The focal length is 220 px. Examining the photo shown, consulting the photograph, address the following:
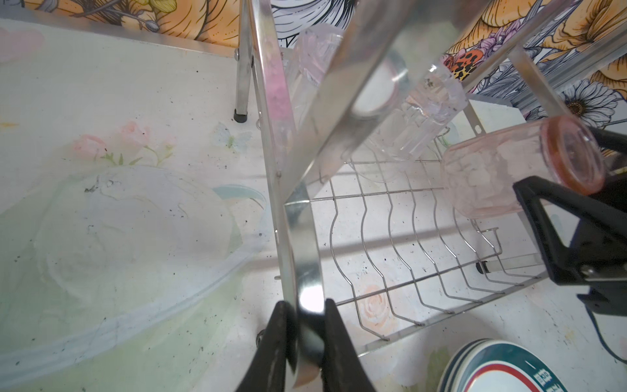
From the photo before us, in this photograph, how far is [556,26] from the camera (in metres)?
0.418

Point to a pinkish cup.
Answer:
[502, 170]

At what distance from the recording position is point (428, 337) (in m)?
0.245

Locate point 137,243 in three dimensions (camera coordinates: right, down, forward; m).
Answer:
(-0.145, 0.045, 0.191)

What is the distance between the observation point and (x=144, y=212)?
0.202 m

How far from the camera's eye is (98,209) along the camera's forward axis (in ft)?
0.626

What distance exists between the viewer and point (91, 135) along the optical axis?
0.695 ft

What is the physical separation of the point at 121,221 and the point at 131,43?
20.9 cm

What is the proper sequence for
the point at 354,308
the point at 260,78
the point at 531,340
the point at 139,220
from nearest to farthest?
the point at 260,78 → the point at 139,220 → the point at 354,308 → the point at 531,340

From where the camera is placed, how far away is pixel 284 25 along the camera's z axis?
32.6 cm

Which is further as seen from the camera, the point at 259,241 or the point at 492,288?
the point at 492,288

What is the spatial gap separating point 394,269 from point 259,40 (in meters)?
0.253

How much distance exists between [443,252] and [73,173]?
416 millimetres

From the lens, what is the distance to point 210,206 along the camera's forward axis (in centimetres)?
22.3

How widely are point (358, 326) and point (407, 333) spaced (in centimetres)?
5.8

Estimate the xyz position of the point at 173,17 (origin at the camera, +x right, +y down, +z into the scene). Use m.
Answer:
(-0.176, -0.213, 0.294)

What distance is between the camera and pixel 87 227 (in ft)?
0.602

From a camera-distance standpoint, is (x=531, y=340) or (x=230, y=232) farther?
(x=531, y=340)
